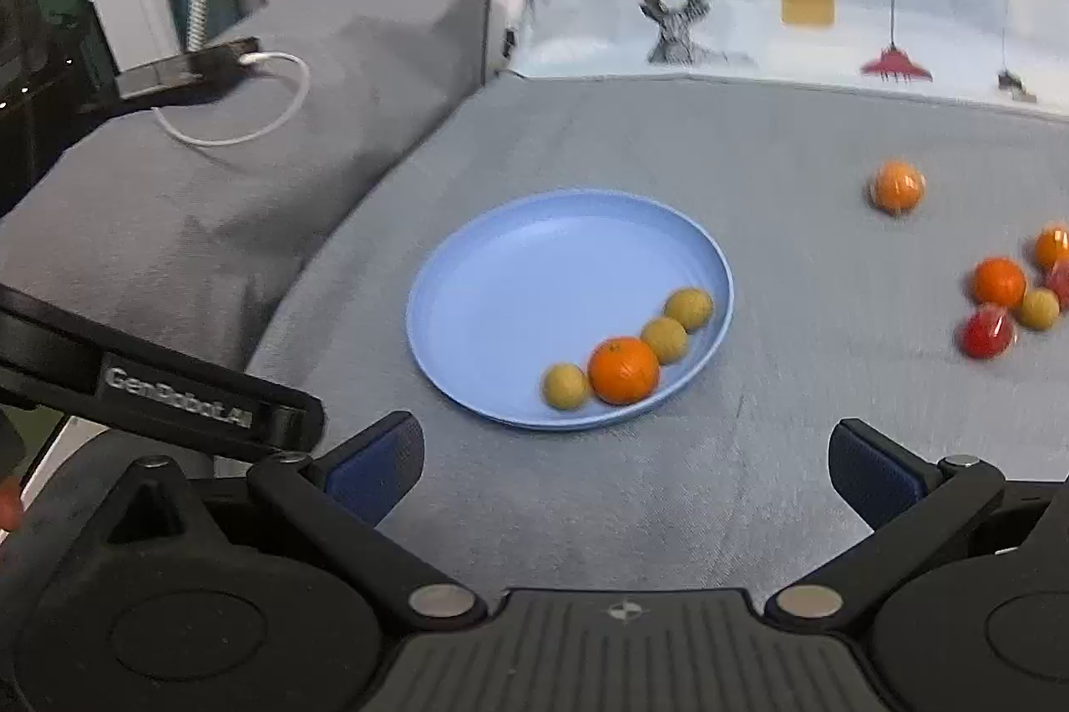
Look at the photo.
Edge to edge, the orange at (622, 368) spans four centimetres.
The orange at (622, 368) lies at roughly thirty-two centimetres from the camera.
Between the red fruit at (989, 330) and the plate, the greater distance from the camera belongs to the plate.
